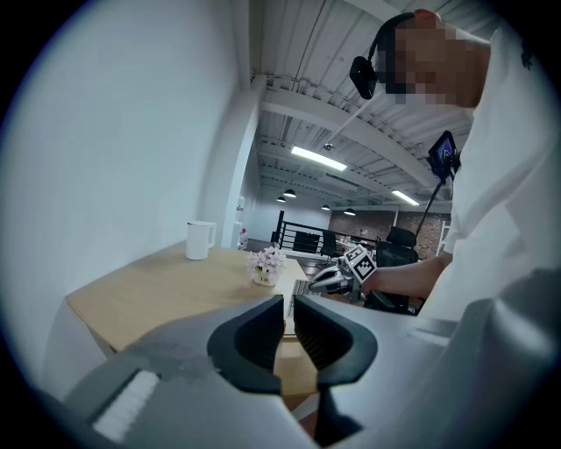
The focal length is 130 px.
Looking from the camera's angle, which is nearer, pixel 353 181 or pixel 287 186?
pixel 353 181

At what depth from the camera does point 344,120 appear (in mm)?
1561

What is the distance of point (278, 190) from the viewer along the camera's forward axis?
4.566m

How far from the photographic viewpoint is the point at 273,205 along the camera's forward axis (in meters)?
4.595

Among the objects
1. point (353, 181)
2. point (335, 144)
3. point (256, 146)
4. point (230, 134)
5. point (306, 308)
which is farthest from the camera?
point (353, 181)

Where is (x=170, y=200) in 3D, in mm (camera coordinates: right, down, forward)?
(-759, -178, 723)

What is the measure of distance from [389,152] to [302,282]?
104.95 inches

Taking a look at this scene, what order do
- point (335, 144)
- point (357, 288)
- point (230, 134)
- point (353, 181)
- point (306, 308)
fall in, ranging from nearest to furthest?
1. point (306, 308)
2. point (357, 288)
3. point (230, 134)
4. point (335, 144)
5. point (353, 181)

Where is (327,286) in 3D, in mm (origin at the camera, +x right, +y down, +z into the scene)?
(127, 173, 356)

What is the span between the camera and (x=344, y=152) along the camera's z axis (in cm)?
265.2

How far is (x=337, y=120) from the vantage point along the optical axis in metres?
1.550

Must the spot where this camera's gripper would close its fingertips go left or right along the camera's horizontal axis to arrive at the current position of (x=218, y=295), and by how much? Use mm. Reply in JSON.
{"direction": "left", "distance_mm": 271}

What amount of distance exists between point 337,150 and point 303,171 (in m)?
1.529

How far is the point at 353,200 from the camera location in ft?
14.502

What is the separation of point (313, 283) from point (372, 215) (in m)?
4.869

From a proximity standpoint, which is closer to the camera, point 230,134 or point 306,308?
point 306,308

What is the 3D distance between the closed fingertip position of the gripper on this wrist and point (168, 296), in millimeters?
543

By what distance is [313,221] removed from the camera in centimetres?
462.6

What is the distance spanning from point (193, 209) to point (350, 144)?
9.700 ft

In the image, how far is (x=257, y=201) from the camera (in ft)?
15.016

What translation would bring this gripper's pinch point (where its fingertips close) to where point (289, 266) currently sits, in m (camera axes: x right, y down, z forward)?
(0.039, 0.246, 0.873)

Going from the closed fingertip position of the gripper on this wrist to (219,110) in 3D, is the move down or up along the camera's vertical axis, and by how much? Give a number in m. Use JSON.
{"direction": "up", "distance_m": 1.161}

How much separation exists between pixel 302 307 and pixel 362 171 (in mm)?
4110

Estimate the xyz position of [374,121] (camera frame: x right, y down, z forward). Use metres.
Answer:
(1.467, -1.702, 1.541)

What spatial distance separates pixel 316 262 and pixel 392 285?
3.516m

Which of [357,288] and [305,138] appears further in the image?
[305,138]

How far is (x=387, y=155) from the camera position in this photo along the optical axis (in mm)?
1774
